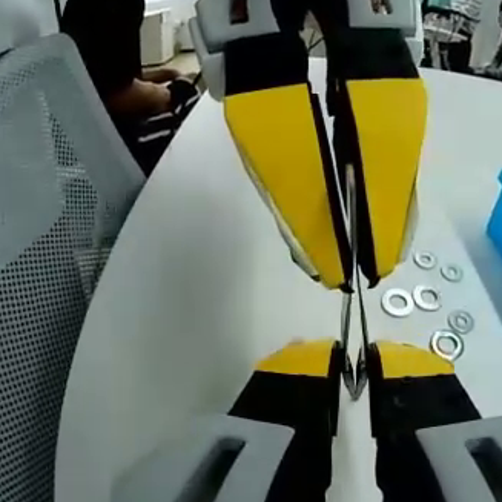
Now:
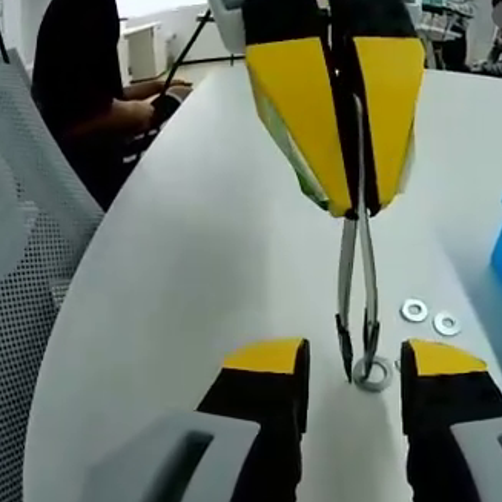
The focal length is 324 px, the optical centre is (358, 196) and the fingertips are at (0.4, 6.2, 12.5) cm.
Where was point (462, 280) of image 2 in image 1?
[463, 241]
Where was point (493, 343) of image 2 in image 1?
[490, 292]
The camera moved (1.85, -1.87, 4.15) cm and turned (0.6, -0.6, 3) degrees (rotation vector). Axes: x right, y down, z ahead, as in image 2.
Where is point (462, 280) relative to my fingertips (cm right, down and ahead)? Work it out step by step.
Match in image 1: (463, 241)
Lens distortion: small
Without the rotation = (463, 241) rotated by (-0.6, 0.6, -3) degrees = (469, 239)
Disparity in y = 239 − 280 = -41 px
Pixels from centre = 239 − 196 = 43 px
Depth = (focal length × move down − pixels from centre × move ahead) / disparity = (324 × (-1.87) − 43 × 4.15) / (-41) = (-605.88 − 178.45) / (-41) = -784.33 / (-41) = 19.1 cm
Right of the camera ≈ 6.6 cm
Down from the camera ≈ 5.3 cm
Offset = (right, down, depth) − fingertips = (6.6, 5.3, 19.1) − (0.4, 6.2, 12.5) = (6.2, -0.9, 6.6) cm
Would closing now pinch that exact spot? no
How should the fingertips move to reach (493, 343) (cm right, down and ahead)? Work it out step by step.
Match in image 1: (490, 292)
Lens distortion: too large to triangulate
Estimated depth ≈ 15.0 cm
Right of the camera ≈ 7.3 cm
Down from the camera ≈ 7.9 cm
Offset = (right, down, depth) − fingertips = (7.3, 7.9, 15.0) − (0.4, 6.2, 12.5) = (6.9, 1.7, 2.5) cm
Would closing now pinch that exact spot? no
